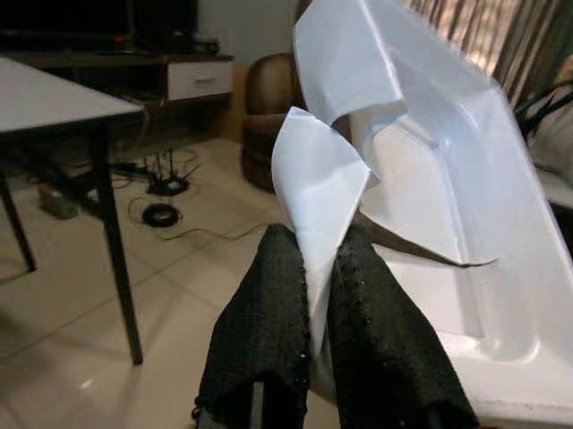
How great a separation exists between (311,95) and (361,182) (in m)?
0.040

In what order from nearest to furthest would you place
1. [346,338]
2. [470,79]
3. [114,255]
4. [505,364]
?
[346,338], [505,364], [470,79], [114,255]

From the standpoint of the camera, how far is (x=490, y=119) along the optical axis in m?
0.196

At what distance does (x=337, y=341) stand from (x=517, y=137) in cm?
18.8

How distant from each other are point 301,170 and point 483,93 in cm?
16.2

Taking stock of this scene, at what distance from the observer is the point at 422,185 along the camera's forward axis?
172 mm

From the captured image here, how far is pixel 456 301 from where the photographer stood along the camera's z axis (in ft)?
0.458

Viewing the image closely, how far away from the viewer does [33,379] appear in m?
0.919

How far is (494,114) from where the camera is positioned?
196 millimetres

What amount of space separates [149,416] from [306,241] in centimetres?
99.8

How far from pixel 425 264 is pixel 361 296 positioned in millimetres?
91

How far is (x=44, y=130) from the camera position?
0.592m

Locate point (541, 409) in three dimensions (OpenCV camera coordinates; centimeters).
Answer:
(6.8, 5.3, 9.6)

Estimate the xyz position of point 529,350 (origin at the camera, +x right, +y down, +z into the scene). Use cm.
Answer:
(8.8, 5.0, 12.8)

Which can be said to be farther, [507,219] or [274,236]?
[507,219]

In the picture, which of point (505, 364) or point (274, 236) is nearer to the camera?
point (274, 236)

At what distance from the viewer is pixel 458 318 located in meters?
0.135

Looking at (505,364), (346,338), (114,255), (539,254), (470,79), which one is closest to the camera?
(346,338)

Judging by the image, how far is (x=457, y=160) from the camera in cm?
19.4

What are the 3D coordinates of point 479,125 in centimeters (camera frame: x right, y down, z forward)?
(10.7, -4.7, 19.7)

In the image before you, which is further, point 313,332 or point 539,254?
point 539,254

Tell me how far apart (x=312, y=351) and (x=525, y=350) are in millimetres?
102

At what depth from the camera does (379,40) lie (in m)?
0.103
